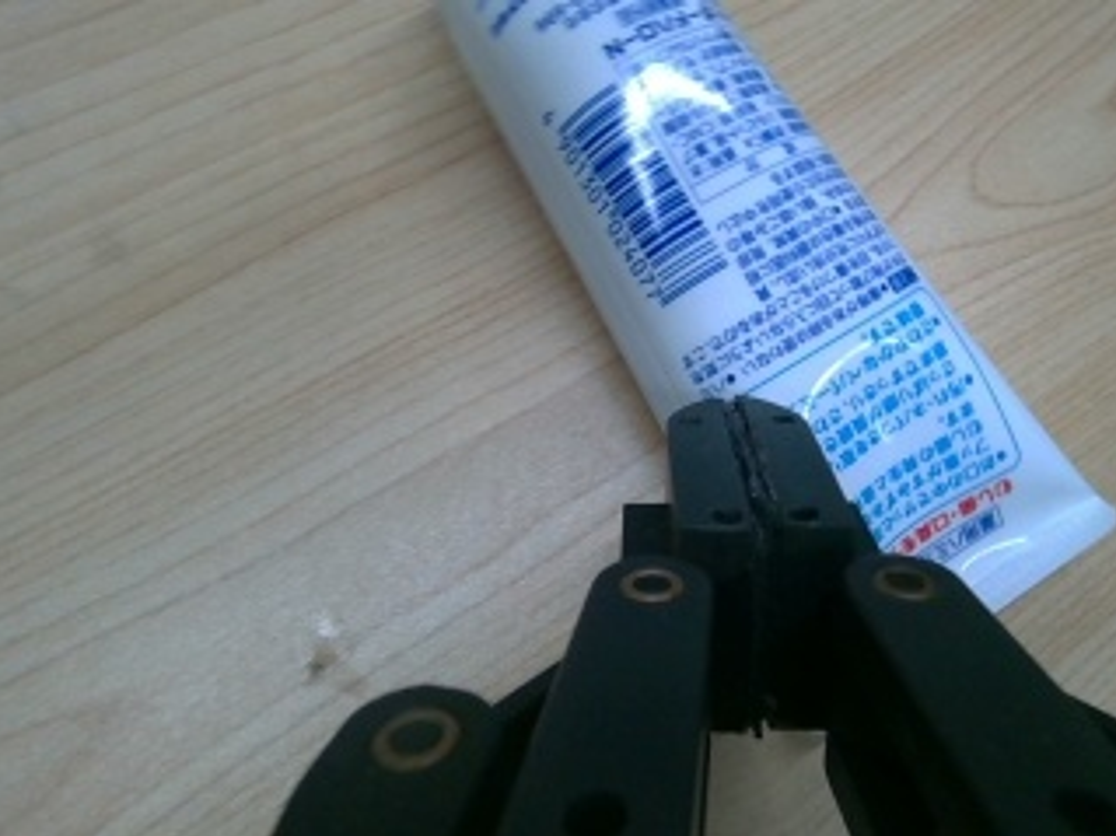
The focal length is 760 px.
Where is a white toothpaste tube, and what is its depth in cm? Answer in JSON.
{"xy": [767, 299], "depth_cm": 11.5}
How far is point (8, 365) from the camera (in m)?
0.12
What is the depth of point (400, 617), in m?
0.12
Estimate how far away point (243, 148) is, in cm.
13.8
